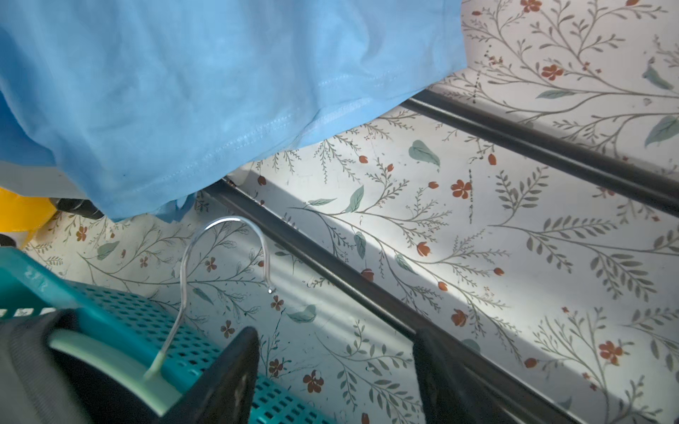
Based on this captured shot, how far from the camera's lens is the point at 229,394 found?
6.8cm

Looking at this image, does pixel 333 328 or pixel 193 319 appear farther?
pixel 193 319

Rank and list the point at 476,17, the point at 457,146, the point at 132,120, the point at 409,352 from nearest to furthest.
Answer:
1. the point at 132,120
2. the point at 409,352
3. the point at 457,146
4. the point at 476,17

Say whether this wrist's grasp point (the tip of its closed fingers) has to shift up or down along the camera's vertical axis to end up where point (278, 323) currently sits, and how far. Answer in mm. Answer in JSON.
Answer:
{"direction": "down", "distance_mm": 49}

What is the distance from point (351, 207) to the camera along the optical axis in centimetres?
22.9

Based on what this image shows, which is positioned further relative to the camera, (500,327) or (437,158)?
(437,158)

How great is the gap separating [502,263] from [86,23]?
0.307 meters

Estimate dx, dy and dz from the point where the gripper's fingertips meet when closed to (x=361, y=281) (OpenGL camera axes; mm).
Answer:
(20, -6, -102)

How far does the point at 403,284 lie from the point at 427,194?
0.077m

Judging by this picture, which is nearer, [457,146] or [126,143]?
[126,143]

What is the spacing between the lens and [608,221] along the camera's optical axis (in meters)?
0.182

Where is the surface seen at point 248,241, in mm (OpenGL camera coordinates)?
(-91, -32, -245)

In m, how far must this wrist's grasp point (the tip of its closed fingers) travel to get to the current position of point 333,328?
0.122

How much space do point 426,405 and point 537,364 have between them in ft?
0.498

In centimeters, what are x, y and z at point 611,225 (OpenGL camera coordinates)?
(21.0, -1.3, -18.1)

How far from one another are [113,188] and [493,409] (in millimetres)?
263

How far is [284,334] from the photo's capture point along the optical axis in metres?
0.216

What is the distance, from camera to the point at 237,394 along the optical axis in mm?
74

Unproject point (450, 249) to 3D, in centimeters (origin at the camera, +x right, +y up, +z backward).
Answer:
(9.7, -3.3, -20.2)

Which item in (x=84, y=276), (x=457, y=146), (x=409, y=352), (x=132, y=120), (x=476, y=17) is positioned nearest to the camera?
(x=132, y=120)

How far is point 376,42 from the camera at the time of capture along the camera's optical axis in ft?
0.607

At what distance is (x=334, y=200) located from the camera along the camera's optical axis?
0.234m

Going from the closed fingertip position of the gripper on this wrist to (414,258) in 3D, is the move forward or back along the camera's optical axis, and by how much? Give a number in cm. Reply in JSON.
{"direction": "forward", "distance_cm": 11.1}

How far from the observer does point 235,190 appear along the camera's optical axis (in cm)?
24.2

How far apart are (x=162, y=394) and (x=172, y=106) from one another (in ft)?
0.542

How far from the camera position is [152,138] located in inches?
7.03

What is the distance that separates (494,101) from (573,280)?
153mm
